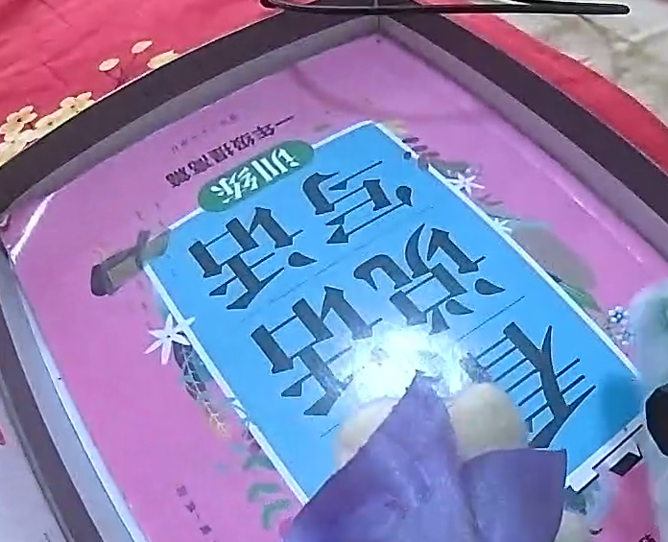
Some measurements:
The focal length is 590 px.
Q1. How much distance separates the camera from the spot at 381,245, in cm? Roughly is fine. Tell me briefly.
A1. The depth of the spot at 381,245 is 22 cm.

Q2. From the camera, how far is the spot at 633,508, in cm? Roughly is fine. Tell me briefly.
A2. The spot at 633,508 appears at a camera distance of 15 cm.

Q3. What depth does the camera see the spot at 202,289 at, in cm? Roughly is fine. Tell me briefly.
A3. Looking through the camera, the spot at 202,289 is about 21 cm away.

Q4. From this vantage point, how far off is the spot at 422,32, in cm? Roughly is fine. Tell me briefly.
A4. The spot at 422,32 lies at roughly 27 cm from the camera.

